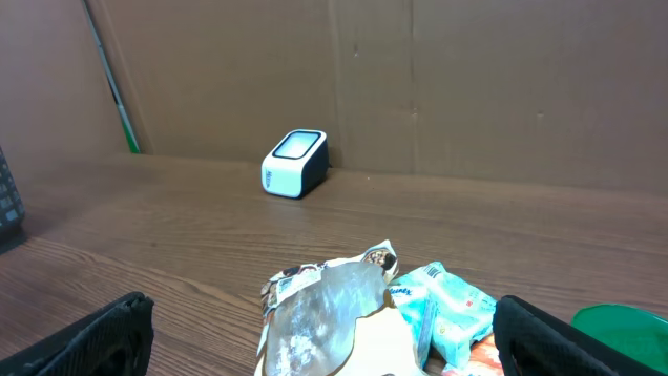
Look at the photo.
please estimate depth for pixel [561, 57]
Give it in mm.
Pixel [561, 57] sits about 477 millimetres away.

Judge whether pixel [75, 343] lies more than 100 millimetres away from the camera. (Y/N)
N

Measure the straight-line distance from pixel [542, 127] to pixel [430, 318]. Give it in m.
~0.396 metres

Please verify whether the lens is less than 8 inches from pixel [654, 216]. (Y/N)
N

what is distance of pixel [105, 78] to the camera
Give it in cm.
99.3 centimetres, roughly.

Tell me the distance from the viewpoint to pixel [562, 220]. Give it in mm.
Somewhere near 456 millimetres.

